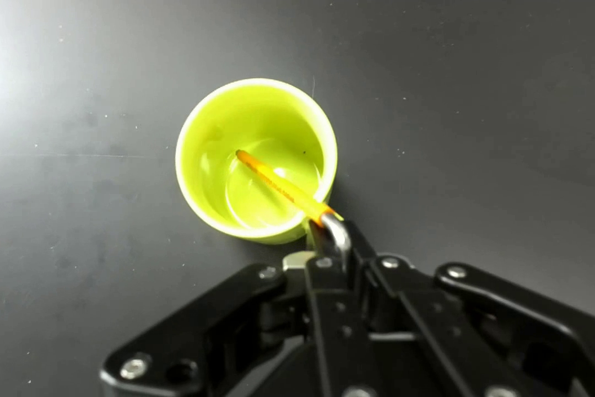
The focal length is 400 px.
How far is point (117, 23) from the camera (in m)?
0.342
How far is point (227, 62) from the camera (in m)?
0.323
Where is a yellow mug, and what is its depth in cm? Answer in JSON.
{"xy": [260, 105], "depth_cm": 23.9}
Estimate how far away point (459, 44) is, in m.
0.300
